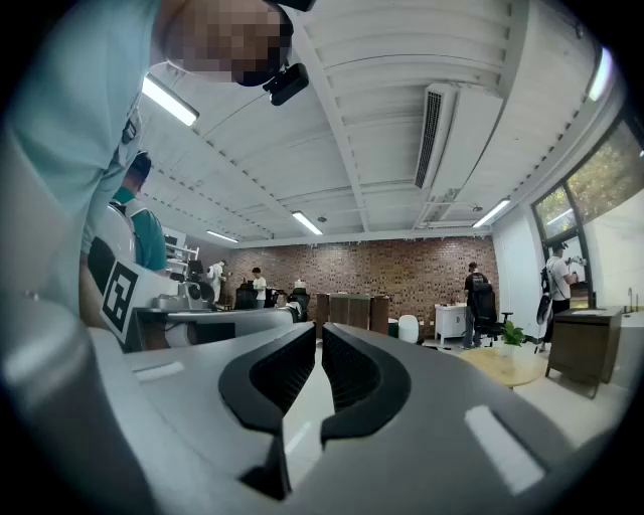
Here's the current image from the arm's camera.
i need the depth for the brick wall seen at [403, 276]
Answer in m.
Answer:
3.49 meters.
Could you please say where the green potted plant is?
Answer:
The green plant is on the round, light wooden table.
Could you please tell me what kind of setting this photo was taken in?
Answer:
An indoor office or workshop
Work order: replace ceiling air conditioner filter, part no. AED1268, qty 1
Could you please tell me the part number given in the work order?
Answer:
AED1268
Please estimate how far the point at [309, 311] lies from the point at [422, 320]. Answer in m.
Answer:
2.95 meters.
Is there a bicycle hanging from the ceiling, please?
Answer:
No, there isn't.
